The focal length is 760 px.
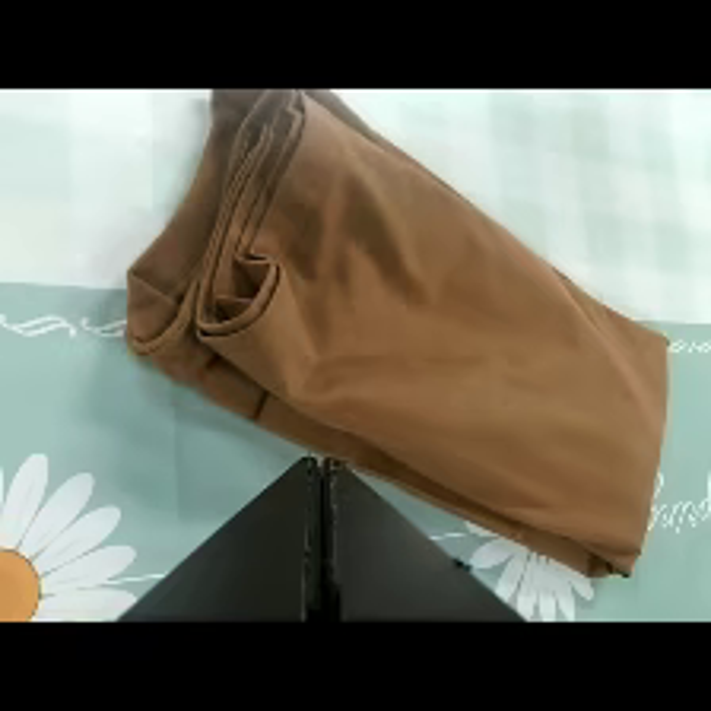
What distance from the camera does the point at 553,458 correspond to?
444 millimetres

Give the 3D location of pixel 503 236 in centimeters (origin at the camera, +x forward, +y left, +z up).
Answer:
(44.3, -10.0, 7.6)

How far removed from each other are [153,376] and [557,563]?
27.7 centimetres

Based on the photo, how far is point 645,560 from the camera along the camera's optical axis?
516 mm

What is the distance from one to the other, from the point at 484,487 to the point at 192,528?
0.164 metres

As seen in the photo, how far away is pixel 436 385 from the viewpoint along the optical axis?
1.339ft

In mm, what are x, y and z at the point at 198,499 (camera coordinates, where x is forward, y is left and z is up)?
(361, 63, -63)

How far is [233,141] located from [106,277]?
10.1cm

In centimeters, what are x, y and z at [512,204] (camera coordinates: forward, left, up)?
(50.2, -11.9, 10.8)

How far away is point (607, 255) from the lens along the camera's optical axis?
21.36 inches

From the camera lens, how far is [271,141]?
378 mm

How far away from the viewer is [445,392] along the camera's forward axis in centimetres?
41.0

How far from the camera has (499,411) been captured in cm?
42.6

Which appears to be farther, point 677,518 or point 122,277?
point 677,518

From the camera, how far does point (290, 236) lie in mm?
379

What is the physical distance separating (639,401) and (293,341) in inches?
10.37

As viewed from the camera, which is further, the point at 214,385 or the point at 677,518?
the point at 677,518

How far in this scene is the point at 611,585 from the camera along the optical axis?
0.496m

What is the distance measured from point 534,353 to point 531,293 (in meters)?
0.036

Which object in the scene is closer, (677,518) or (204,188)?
(204,188)
